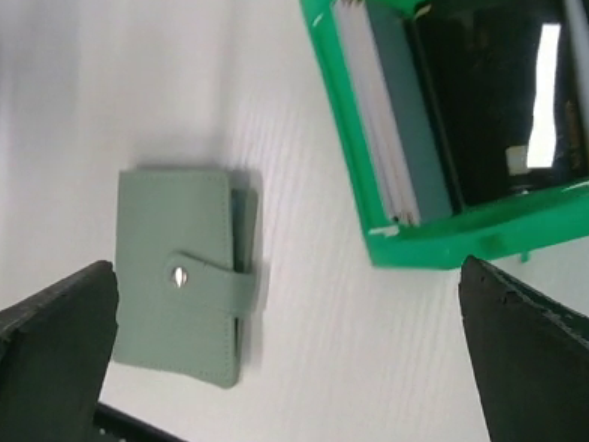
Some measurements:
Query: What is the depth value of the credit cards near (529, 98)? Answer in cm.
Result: about 23.0 cm
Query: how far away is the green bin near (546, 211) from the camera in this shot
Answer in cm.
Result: about 17.2 cm
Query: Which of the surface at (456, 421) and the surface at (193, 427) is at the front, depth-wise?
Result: the surface at (456, 421)
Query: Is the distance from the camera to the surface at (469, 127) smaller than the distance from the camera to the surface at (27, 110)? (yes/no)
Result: yes
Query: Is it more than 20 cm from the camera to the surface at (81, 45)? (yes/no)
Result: yes
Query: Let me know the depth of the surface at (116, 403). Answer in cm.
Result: about 35.0 cm
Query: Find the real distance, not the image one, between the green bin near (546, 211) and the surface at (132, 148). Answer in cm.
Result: about 23.2 cm
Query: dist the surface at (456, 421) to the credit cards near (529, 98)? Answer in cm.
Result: about 14.4 cm
